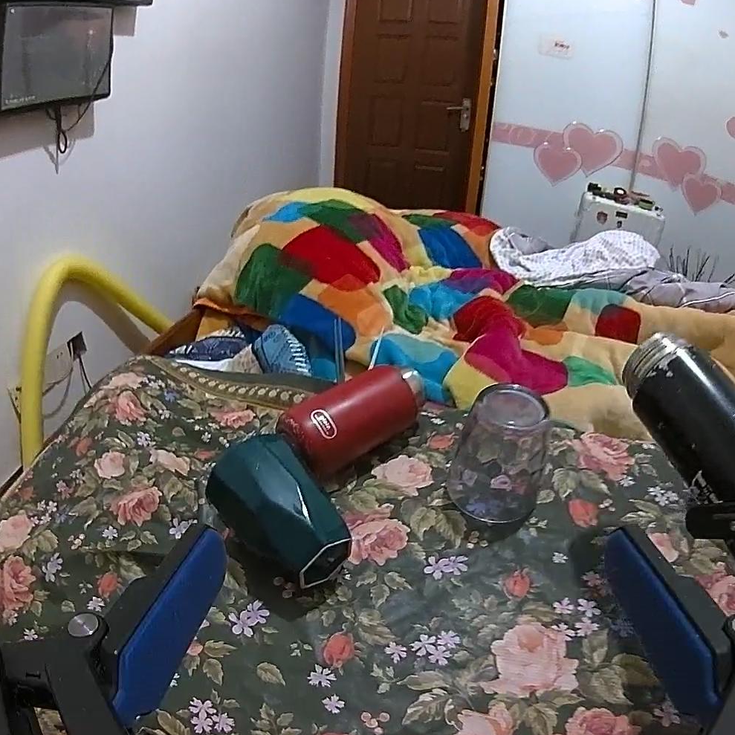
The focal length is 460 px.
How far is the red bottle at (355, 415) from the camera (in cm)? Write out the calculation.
Physical size ≈ 5.6 cm
Edges: (338, 385), (374, 448)
Size in the image = sqrt((374 - 338)^2 + (448 - 385)^2) = 73 px
Distance = focal length * physical size / size in the image = 460 * 5.6 / 73 = 35.3 cm
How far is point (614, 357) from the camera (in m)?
0.695
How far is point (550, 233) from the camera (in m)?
2.002
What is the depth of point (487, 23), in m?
1.490
